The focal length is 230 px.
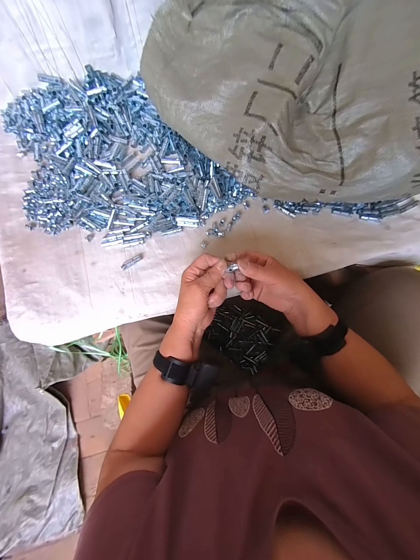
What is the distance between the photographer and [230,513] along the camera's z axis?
8.19 inches

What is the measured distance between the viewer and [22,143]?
484mm

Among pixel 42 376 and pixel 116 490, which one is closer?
pixel 116 490

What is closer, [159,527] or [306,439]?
[159,527]

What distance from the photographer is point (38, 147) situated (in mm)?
486

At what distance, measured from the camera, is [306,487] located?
22.2 centimetres

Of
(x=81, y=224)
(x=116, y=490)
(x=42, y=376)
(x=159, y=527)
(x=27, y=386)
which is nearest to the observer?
(x=159, y=527)

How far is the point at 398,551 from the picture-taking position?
0.551ft

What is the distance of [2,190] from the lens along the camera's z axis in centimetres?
46.8

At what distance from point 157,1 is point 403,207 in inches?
23.48

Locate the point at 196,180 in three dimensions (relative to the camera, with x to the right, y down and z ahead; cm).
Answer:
(-2.7, -20.4, 47.3)

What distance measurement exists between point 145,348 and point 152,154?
1.410 feet

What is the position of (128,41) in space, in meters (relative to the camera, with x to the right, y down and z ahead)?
(-0.157, -0.458, 0.445)

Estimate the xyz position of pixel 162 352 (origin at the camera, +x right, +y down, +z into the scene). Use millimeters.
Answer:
(-75, 114, 362)

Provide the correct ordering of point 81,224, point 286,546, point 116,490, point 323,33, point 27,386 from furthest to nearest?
point 27,386 > point 81,224 > point 323,33 > point 116,490 > point 286,546

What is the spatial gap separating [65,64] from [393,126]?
1.958 feet

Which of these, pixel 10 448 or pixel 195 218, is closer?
pixel 195 218

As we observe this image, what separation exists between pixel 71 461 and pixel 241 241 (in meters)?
0.89

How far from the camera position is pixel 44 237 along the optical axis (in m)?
0.46

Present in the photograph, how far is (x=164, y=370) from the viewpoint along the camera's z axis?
35.2cm

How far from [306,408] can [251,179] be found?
38.1cm

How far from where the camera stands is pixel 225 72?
0.40 metres

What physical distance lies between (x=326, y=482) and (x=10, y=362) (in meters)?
1.04
